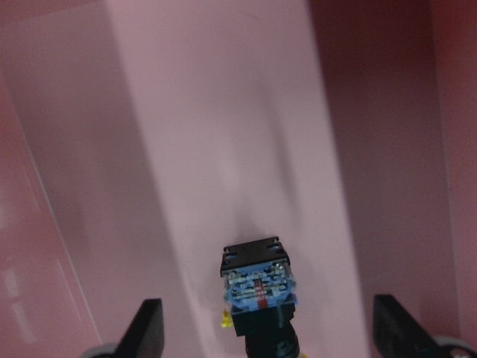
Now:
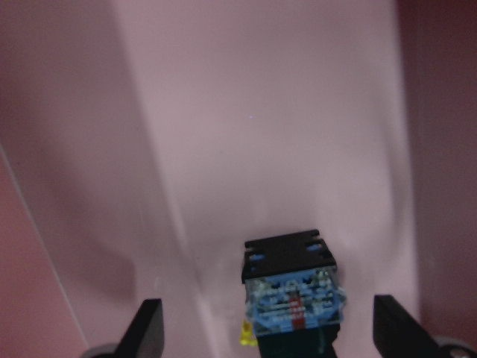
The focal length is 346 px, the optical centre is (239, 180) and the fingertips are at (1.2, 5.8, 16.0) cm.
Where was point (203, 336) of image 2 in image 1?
[192, 325]
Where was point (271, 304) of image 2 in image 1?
[241, 290]
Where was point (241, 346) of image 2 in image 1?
[222, 329]
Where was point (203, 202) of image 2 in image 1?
[191, 219]
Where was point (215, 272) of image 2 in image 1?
[201, 272]
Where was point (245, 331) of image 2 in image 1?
[225, 317]
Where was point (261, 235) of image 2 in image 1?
[236, 242]
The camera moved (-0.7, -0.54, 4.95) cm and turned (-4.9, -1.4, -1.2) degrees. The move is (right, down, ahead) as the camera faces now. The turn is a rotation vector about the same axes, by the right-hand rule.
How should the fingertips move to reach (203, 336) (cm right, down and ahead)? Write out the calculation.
Same point in image 1: (192, 325)
Lens distortion: small
Corrected for the turn = (192, 325) rotated by (4.9, 1.4, 1.2) degrees = (199, 290)
Shift in y = 290 - 336 = -46 px
Pixels from centre = 290 - 180 = 110 px
Depth = (focal length * move down - pixels from centre * move ahead) / shift = (346 * (-0.54) - 110 * 4.95) / (-46) = (-186.84 - 544.5) / (-46) = -731.34 / (-46) = 15.9 cm
Right of the camera = (x - centre x) * depth / focal length = (203 - 239) * 15.9 / 346 = -1.7 cm
Down from the camera = (y - centre y) * depth / focal length = (336 - 180) * 15.9 / 346 = 7.2 cm
Offset = (right, down, depth) - fingertips = (-1.7, 7.2, 15.9) - (1.2, 5.8, 16.0) = (-2.9, 1.4, -0.1) cm
Between the fingers? maybe
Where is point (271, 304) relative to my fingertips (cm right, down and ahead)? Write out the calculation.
Same point in image 1: (241, 290)
Lens distortion: small
Corrected for the turn = (241, 290) rotated by (4.9, 1.4, 1.2) degrees = (247, 258)
Shift in y = 258 - 304 = -46 px
Pixels from centre = 258 - 180 = 78 px
Depth = (focal length * move down - pixels from centre * move ahead) / shift = (346 * (-0.54) - 78 * 4.95) / (-46) = (-186.84 - 386.1) / (-46) = -572.94 / (-46) = 12.5 cm
Right of the camera = (x - centre x) * depth / focal length = (271 - 239) * 12.5 / 346 = 1.2 cm
Down from the camera = (y - centre y) * depth / focal length = (304 - 180) * 12.5 / 346 = 4.5 cm
Offset = (right, down, depth) - fingertips = (1.2, 4.5, 12.5) - (1.2, 5.8, 16.0) = (0.0, -1.3, -3.5) cm
Between the fingers? maybe
